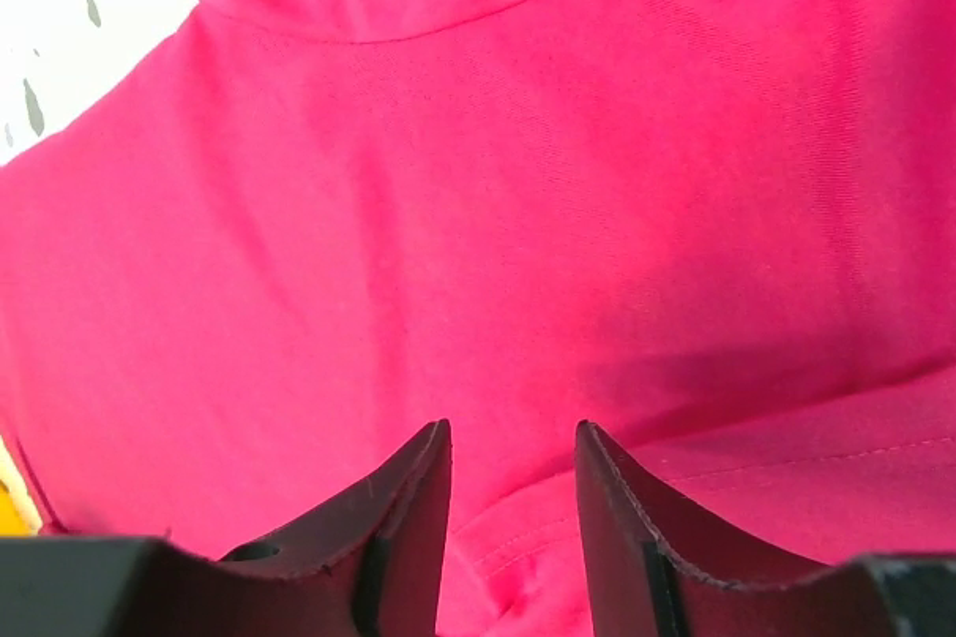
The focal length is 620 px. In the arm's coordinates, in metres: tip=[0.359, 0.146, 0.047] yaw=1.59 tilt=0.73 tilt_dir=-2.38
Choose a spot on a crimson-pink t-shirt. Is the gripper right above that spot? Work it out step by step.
Crimson-pink t-shirt: at (691, 212)
Going straight down, the gripper lands at: (575, 389)
Offset right in the picture ≈ 0.029 m
Offset up in the picture ≈ 0.051 m
Picture right, in the arm's axes = (cos(yaw), sin(yaw)) = (cos(1.59), sin(1.59)) = (-0.019, 1.000)
Picture up, in the arm's axes = (-sin(yaw), cos(yaw)) = (-1.000, -0.019)
Move = offset right × picture right + offset up × picture up = 0.029 × (-0.019, 1.000) + 0.051 × (-1.000, -0.019) = (-0.052, 0.028) m
New position = tip + move = (0.359, 0.146) + (-0.052, 0.028) = (0.307, 0.174) m
Length of the move = √((-0.052)² + 0.028²) = 0.059 m
Lined up (within 0.02 m)? 0.059 ≥ 0.02, so no
